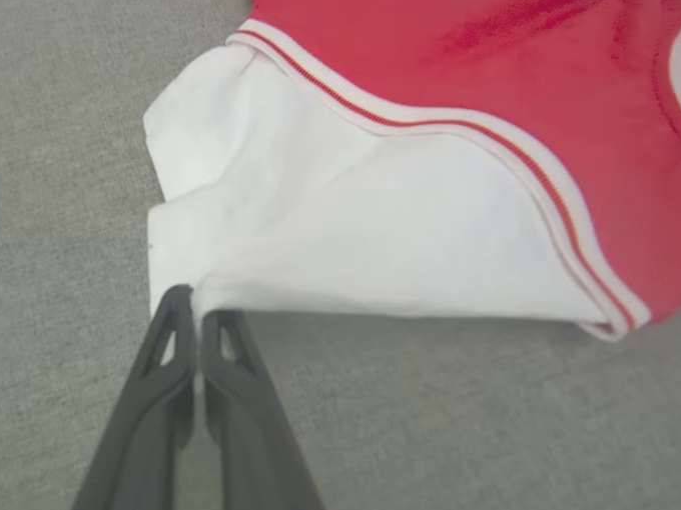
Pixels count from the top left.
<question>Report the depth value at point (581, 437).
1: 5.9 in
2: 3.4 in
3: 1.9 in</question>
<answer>1</answer>
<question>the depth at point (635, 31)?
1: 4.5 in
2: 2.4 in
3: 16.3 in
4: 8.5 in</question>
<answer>4</answer>
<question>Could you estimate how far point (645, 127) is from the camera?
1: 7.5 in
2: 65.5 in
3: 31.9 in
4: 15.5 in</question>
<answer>1</answer>
